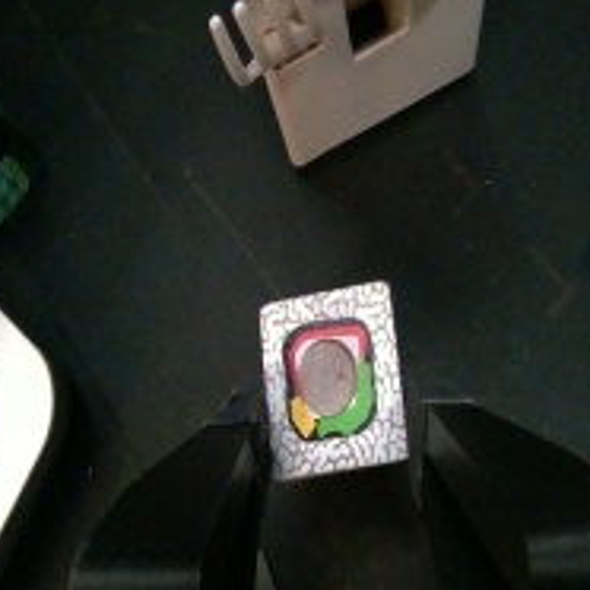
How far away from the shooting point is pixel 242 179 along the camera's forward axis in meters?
0.179

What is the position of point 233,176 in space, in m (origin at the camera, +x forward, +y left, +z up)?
(0.180, 0.022, 0.031)

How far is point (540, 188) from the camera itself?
15.6 cm

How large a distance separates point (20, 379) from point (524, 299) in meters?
0.156

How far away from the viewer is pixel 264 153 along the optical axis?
17.9cm

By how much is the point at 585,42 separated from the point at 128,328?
0.169m

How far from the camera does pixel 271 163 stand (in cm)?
17.7

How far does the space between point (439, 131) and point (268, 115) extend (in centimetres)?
6.0

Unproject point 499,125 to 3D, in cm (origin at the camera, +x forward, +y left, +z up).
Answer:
(16.3, -6.7, 4.2)

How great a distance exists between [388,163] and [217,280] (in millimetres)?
65

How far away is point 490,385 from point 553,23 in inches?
3.76

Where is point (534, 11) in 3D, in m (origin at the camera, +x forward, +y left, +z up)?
(0.170, -0.081, 0.072)

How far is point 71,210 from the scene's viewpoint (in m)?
0.192

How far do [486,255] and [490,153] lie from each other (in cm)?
2.6

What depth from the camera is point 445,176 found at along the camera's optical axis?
0.535ft

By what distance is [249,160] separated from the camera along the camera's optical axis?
18.0cm

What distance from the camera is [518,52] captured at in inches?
6.61

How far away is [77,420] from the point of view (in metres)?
0.171

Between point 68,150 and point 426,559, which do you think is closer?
point 426,559
